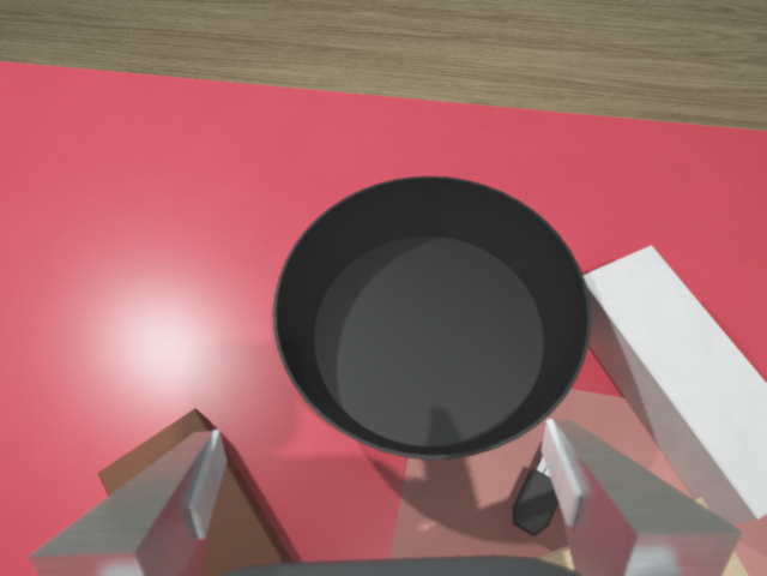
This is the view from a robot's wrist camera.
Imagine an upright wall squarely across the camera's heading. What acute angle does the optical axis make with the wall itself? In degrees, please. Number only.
29
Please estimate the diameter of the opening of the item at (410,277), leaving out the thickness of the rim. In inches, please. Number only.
5.5
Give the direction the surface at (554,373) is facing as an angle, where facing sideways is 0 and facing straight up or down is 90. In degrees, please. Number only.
21
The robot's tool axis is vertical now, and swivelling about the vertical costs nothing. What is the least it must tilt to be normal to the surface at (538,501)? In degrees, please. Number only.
0
